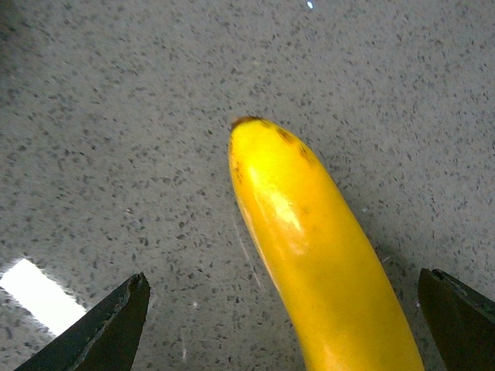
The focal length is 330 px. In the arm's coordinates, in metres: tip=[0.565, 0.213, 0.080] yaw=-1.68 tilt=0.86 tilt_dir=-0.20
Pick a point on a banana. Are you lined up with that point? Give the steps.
Banana: at (360, 353)
Spot straight below the gripper: (255, 290)
Offset right in the image: about 0.026 m
Offset up in the image: about -0.020 m
Image right, in the arm's axes = (cos(yaw), sin(yaw)) = (cos(-1.68), sin(-1.68)) = (-0.109, -0.994)
Image up, in the arm's axes = (-sin(yaw), cos(yaw)) = (0.994, -0.109)
Move = offset right * image right + offset up * image up = 0.026 * (-0.109, -0.994) + (-0.020) * (0.994, -0.109) = (-0.023, -0.024) m
Target = tip + move = (0.565, 0.213) + (-0.023, -0.024) = (0.542, 0.189) m
Length of the move = sqrt((-0.023)^2 + (-0.024)^2) = 0.033 m
Lined up (within 0.02 m)? 0.033 >= 0.02, so no
